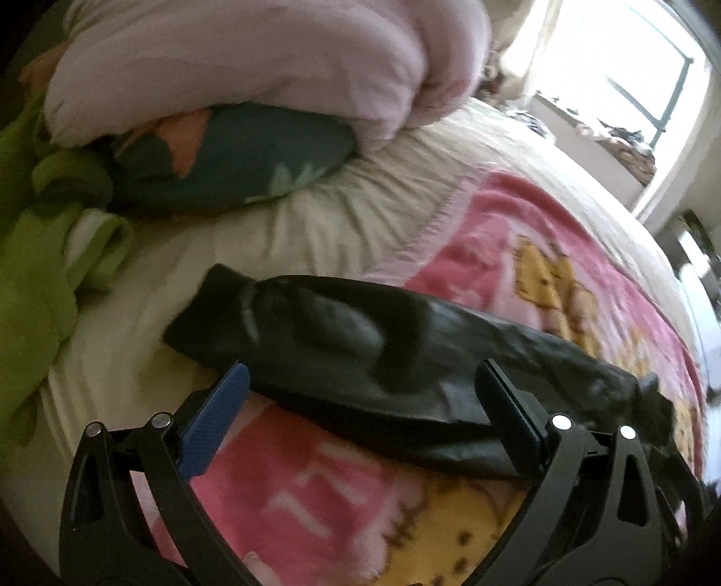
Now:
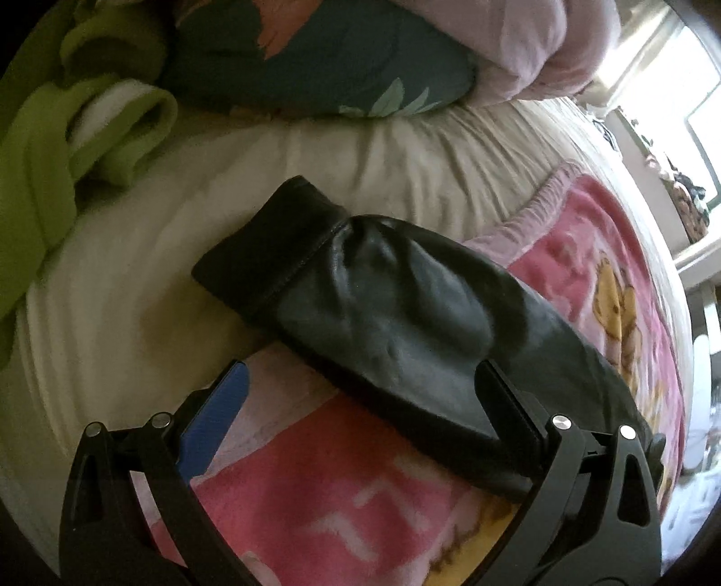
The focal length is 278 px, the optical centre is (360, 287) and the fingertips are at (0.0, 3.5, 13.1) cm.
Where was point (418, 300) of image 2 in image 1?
[314, 331]
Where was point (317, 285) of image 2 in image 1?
[236, 332]
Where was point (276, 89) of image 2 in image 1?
[194, 197]
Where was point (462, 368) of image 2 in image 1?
[363, 370]
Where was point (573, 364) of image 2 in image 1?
[488, 345]
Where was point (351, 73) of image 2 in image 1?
[244, 172]
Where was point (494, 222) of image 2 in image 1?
[392, 249]
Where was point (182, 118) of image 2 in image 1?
[138, 232]
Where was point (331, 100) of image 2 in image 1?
[236, 196]
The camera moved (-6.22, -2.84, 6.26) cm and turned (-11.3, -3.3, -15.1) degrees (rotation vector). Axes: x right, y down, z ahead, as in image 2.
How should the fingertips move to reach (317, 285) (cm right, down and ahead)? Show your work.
In image 1: (236, 332)
Lens distortion: too large to triangulate
Depth by eye ≈ 14.0 cm
Right of the camera = (x − centre x) × depth / focal length = (317 − 360) × 14.0 / 278 = -2.2 cm
Down from the camera = (y − centre y) × depth / focal length = (285 − 287) × 14.0 / 278 = -0.1 cm
From the fingertips = (right, down, depth) − fingertips = (-2.2, -0.1, 14.0) − (0.0, 3.5, 13.1) = (-2.2, -3.6, 0.9) cm
Between the fingers? no
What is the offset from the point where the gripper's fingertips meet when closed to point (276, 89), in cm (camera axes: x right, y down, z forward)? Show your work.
In image 1: (194, 197)
Lens distortion: too large to triangulate
Depth by eye ≈ 18.7 cm
Right of the camera ≈ -7.2 cm
Down from the camera ≈ -17.1 cm
From the fingertips = (right, down, depth) − fingertips = (-7.2, -17.1, 18.7) − (0.0, 3.5, 13.1) = (-7.2, -20.6, 5.6) cm
Between the fingers? no
